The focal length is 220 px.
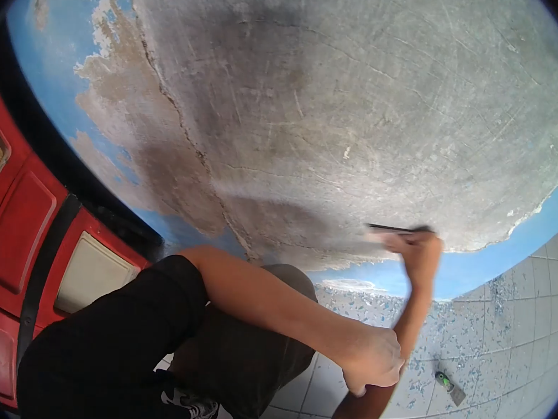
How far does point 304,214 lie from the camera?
0.341m

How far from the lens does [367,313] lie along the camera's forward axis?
567 mm

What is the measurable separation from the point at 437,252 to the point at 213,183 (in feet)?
1.182

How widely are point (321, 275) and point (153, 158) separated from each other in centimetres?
49.9

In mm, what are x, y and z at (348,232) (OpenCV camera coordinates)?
(115, 38, 349)

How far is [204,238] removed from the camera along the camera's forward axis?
576 millimetres

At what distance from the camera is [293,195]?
301 mm

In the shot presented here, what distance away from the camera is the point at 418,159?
186 millimetres

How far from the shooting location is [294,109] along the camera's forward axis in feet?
0.609

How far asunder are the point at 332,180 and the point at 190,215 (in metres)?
0.342

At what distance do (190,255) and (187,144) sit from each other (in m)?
0.144

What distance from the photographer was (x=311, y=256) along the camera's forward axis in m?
0.482

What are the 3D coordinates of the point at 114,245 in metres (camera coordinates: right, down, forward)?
(-0.478, 0.104, 0.503)

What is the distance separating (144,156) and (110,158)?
123mm

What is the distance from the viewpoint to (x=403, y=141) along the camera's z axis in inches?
6.94

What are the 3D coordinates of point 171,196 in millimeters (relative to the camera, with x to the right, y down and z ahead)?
(-224, -27, 419)

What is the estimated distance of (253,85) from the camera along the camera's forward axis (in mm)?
173

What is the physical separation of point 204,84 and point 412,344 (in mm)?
414
